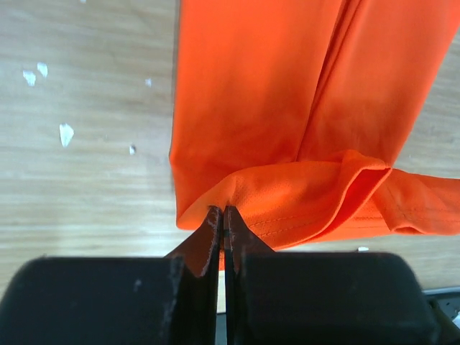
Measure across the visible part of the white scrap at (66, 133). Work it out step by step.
Real span ~ 1.5 cm
Opposite edges: (65, 123), (68, 143)
Span in pixels = sqrt((68 - 65)**2 + (143 - 123)**2) = 20 px
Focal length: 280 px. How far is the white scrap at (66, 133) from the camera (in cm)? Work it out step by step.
Depth = focal length * real span / span in pixels = 280 * 1.5 / 20 = 21.0 cm
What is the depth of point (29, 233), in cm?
23.3
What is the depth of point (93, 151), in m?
0.21
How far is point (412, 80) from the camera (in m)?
0.24
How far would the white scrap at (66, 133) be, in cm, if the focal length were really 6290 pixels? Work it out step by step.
Depth = focal length * real span / span in pixels = 6290 * 1.5 / 20 = 471.8 cm
